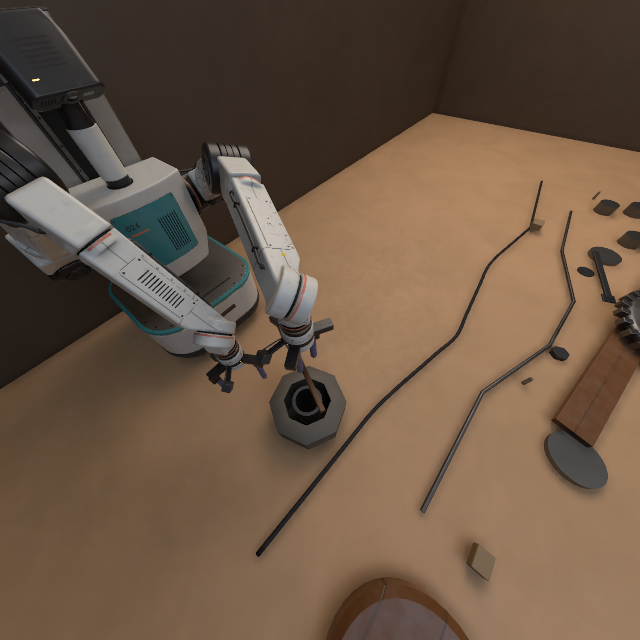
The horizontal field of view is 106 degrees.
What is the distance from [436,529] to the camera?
2.422ft

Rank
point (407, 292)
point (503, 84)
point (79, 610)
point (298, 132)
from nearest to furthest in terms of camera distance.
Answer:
1. point (79, 610)
2. point (407, 292)
3. point (298, 132)
4. point (503, 84)

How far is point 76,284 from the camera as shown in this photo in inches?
41.50

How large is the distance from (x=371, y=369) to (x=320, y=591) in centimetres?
69.6

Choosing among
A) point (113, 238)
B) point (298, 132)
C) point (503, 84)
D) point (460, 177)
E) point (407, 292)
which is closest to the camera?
point (113, 238)

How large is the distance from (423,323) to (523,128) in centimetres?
293.8

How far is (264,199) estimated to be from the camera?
47.0cm

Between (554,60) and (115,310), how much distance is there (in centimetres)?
398.6

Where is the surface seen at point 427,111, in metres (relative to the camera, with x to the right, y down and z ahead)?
(1.250, -2.425, 2.782)

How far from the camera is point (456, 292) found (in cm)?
127.9

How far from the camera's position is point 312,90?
4.837 ft

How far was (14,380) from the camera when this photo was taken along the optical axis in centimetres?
105.5

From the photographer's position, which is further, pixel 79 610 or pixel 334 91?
pixel 334 91

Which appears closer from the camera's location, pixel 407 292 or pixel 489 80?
pixel 407 292

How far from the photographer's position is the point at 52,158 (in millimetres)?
641

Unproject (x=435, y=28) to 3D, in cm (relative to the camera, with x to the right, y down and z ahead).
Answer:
(101.8, -257.0, 211.0)

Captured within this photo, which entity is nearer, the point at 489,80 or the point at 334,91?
the point at 334,91

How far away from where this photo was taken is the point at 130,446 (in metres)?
0.89

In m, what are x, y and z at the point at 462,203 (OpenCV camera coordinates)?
(1.051, -0.859, 1.765)

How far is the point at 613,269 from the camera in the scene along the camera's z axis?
52.99 inches

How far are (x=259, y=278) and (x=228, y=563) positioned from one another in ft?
2.82

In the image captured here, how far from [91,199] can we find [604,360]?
190.3 centimetres

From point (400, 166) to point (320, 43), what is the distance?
1.07 metres
